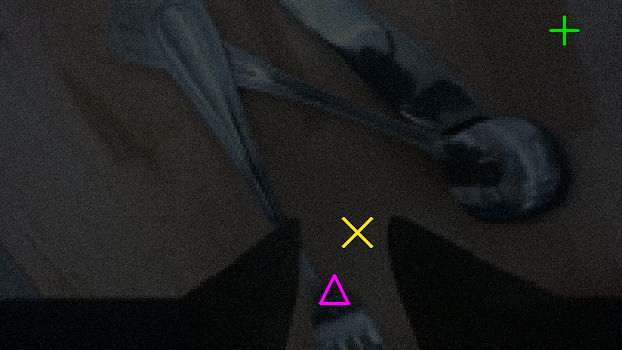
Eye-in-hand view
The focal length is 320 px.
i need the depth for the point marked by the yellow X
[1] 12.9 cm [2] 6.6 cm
1
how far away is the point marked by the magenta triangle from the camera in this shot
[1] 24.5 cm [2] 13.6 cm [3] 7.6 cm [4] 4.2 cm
2
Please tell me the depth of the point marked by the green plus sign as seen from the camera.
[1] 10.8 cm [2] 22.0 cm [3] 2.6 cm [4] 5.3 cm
1
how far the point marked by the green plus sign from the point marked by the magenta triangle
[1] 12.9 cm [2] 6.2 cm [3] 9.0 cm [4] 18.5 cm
1
